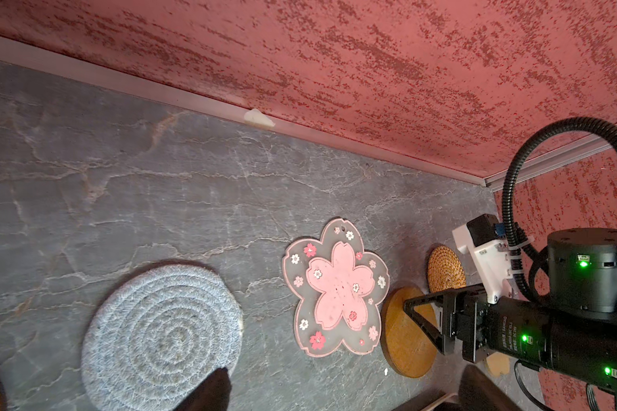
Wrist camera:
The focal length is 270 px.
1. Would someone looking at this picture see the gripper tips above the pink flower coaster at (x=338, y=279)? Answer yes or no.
No.
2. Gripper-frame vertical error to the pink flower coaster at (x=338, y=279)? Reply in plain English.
Move the gripper 107 mm down.
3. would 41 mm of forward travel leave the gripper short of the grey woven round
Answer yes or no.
yes
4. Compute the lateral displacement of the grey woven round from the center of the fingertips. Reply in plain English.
138 mm to the left.
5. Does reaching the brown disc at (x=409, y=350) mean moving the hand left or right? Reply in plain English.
Right, that's it.
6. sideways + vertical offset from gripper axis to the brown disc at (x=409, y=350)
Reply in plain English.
The gripper should go 86 mm to the right and 204 mm down.
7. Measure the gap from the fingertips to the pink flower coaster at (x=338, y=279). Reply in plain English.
My estimate: 225 mm.
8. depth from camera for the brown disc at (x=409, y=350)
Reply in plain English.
Close to 351 mm.
